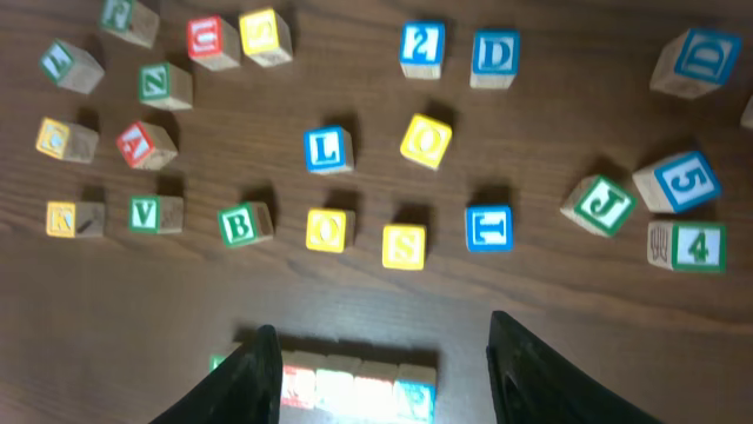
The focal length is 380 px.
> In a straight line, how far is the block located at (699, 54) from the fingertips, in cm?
28.5 centimeters
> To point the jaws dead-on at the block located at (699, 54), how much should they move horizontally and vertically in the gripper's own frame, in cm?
Right 20.5 centimeters, up 6.1 centimeters
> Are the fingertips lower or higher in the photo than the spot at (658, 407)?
Higher
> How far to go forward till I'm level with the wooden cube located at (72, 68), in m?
0.282 meters
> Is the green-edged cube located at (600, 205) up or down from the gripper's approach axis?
Down
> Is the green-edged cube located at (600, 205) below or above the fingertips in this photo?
Above
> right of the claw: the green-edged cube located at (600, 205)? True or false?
True
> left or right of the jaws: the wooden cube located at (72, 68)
Left
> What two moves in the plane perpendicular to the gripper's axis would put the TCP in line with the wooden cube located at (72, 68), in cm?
Left 26.8 centimeters, up 4.6 centimeters
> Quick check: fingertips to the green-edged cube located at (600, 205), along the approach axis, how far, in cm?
15.9 centimeters
